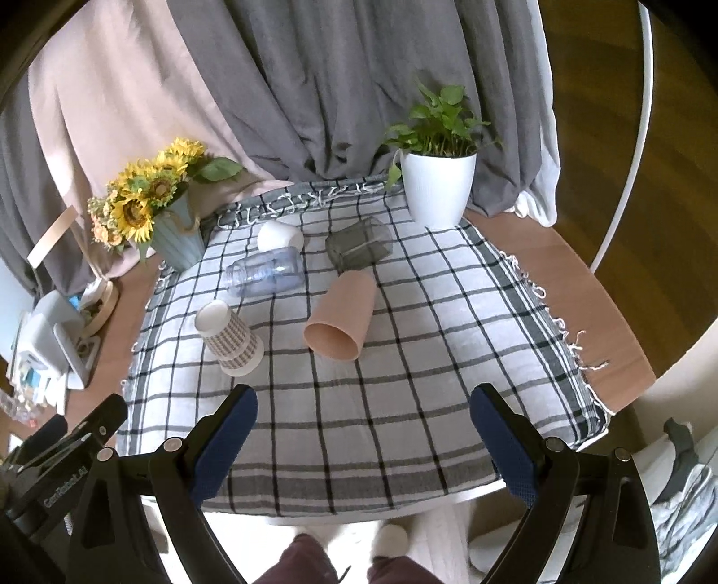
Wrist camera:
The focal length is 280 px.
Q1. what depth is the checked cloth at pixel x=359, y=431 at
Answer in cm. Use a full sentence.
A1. The estimated depth of the checked cloth at pixel x=359, y=431 from the camera is 29 cm.

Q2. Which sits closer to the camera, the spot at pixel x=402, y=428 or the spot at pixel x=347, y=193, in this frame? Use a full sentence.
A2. Checking the spot at pixel x=402, y=428 against the spot at pixel x=347, y=193, the one with less depth is the spot at pixel x=402, y=428.

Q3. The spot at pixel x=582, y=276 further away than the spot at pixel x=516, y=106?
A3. yes

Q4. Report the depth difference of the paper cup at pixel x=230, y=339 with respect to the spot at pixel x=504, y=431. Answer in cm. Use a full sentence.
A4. The depth gap between the spot at pixel x=504, y=431 and the farther paper cup at pixel x=230, y=339 is 23 cm.

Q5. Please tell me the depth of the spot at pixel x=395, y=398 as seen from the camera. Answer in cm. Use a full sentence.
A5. The depth at the spot at pixel x=395, y=398 is 31 cm.

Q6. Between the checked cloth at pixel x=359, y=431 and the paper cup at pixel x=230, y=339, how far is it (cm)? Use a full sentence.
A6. The actual distance between the paper cup at pixel x=230, y=339 and the checked cloth at pixel x=359, y=431 is close to 19 cm.

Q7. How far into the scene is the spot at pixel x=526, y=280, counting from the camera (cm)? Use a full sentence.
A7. The distance from the camera to the spot at pixel x=526, y=280 comes out to 39 cm.

